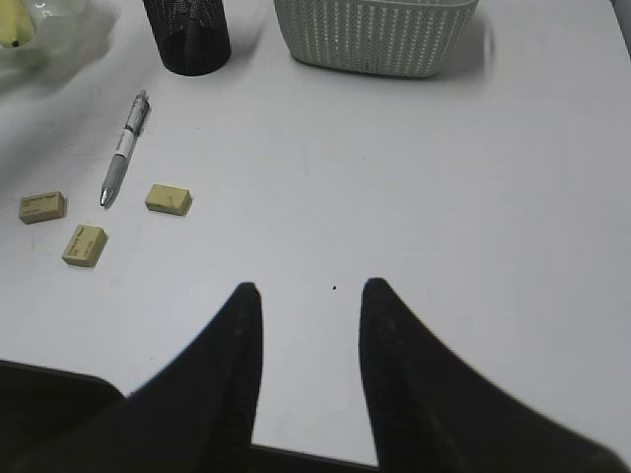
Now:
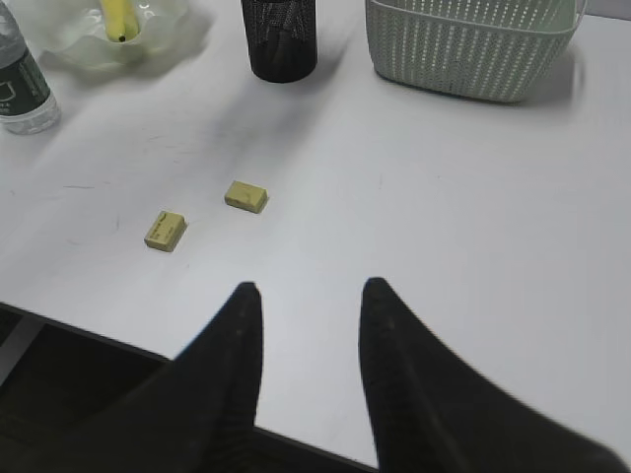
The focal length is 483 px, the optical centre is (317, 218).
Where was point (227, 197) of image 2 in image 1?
[148, 202]
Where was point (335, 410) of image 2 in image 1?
[278, 406]
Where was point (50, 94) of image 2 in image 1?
out of view
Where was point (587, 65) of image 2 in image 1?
[496, 33]
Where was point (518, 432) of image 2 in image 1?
on the gripper
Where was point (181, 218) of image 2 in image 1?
[101, 230]
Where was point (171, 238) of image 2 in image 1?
[91, 253]
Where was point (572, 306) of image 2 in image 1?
[496, 272]
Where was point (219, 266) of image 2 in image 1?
[146, 276]
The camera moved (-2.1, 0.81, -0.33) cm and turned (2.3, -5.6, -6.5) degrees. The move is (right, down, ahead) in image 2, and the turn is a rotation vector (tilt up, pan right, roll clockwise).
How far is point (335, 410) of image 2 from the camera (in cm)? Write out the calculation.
In image 1: (278, 406)
Lens distortion: small
With the camera's turn undone = (278, 406) rotated by (-2.3, 5.6, 6.5) degrees = (303, 425)
Parallax in x = 303 - 335 = -32 px
Pixels from centre = 303 - 317 = -14 px
Depth = (focal length * move right - pixels from centre * move ahead) / parallax = (483 * (-2.1) - (-14) * (-0.33)) / (-32) = (-1014.3 - 4.62) / (-32) = -1018.92 / (-32) = 31.8 cm
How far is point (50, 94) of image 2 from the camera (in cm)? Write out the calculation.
In image 1: out of view, so can't triangulate
Depth: about 48.6 cm
